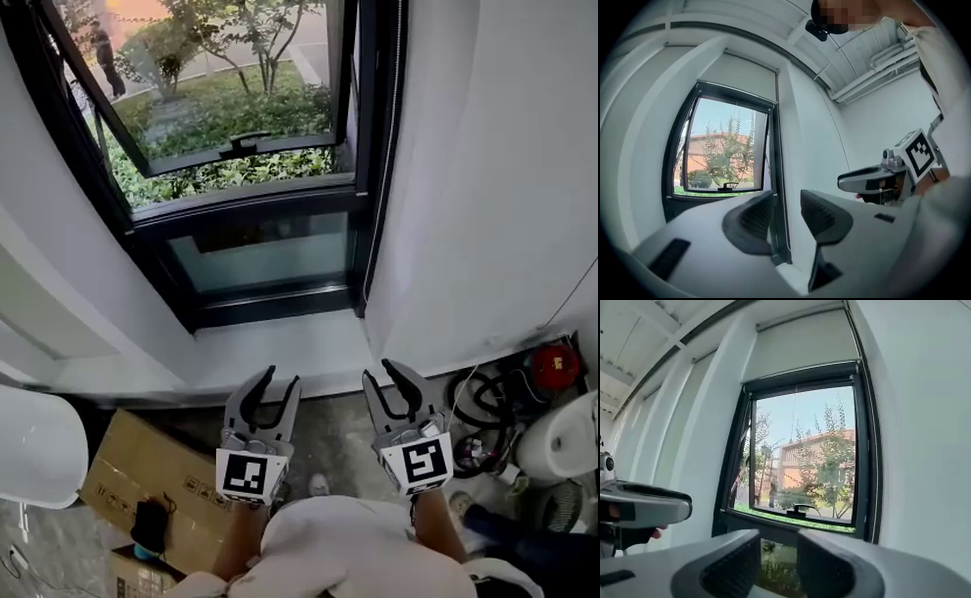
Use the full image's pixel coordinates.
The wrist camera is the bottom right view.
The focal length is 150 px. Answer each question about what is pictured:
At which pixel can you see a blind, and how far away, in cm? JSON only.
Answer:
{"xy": [807, 342], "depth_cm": 80.7}

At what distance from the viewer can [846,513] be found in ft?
2.291

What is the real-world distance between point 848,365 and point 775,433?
569 mm

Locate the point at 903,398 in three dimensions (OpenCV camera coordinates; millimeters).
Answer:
(301, -130, 313)

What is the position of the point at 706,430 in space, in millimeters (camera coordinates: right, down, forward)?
(-385, -93, 673)

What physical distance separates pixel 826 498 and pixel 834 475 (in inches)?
5.22

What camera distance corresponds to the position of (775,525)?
0.595 m

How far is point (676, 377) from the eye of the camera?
1.276 metres

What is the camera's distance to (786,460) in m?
0.875

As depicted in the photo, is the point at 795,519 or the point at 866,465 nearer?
the point at 866,465

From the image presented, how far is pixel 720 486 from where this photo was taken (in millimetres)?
739

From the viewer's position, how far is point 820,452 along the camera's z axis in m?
0.803

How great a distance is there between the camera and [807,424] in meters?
0.858

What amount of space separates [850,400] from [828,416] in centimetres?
15.4

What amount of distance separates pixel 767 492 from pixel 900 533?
747 millimetres

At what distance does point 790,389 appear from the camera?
82.7 cm

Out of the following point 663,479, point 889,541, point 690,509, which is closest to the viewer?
point 690,509

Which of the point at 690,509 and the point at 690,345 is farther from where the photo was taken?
the point at 690,345
